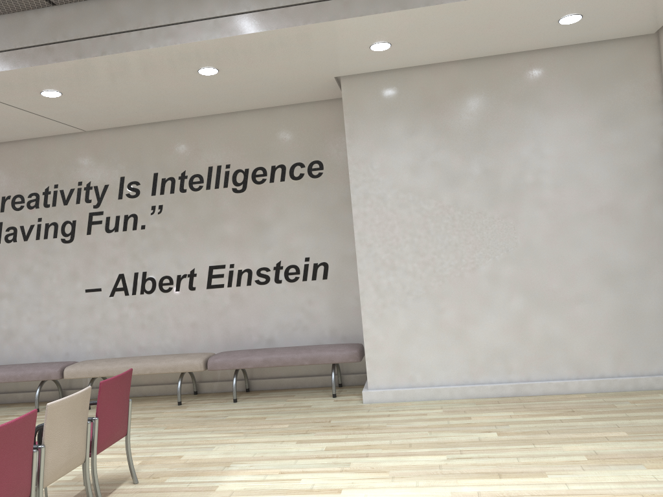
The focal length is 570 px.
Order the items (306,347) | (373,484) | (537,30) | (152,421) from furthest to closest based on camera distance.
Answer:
1. (306,347)
2. (152,421)
3. (537,30)
4. (373,484)

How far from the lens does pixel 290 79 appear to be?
6.07 metres

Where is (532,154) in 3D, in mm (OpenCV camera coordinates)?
(2060, -964, 5885)

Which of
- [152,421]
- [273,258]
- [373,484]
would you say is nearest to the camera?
[373,484]

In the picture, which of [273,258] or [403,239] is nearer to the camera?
[403,239]

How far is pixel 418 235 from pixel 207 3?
9.89 feet

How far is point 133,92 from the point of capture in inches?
238

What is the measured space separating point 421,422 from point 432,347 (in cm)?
97

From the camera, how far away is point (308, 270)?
7.12m

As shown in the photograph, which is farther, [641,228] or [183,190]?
[183,190]

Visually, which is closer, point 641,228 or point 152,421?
point 641,228

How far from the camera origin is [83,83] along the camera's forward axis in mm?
5616

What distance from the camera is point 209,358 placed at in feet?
22.2

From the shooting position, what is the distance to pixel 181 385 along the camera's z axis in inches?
288

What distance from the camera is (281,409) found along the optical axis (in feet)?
20.3

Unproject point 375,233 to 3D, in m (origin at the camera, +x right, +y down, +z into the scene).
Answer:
(0.47, -0.16, 6.14)

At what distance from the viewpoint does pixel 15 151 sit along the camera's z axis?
773 centimetres

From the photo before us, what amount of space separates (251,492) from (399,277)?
280cm

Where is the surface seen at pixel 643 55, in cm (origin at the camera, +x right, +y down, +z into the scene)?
(311, -193, 571)

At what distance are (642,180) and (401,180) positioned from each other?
2.39m

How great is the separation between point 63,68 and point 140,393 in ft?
13.6

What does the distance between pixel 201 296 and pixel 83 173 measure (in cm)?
229

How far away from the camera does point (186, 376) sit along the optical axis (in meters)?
7.38
